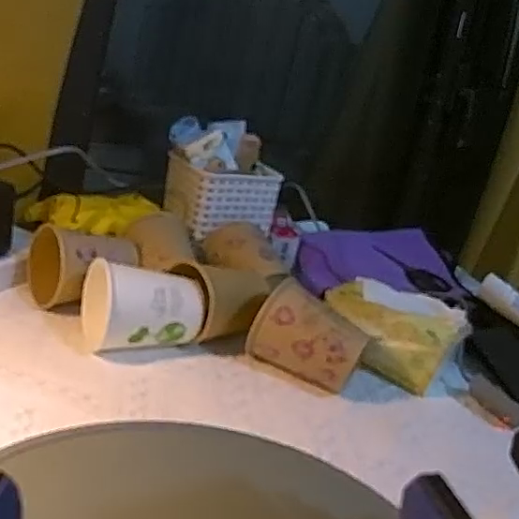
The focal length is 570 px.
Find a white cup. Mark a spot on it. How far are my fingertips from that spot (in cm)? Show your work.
Where the fingertips would meet: pixel (205, 485), depth ≈ 13.1 cm
White cup: pixel (128, 307), depth ≈ 41.6 cm
Forward = object depth − fingertip depth = 41.6 − 13.1 = 28.5 cm
Right of the fingertips ≈ -5.6 cm
Down from the fingertips ≈ -5.6 cm
Total distance = √(forward² + right² + down²) = √(28.5² + (-5.6)² + (-5.6)²) = 29.6 cm
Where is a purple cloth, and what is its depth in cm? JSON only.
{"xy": [337, 257], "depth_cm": 63.3}
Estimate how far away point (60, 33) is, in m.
0.45
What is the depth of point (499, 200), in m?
1.04
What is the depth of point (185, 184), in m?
0.58
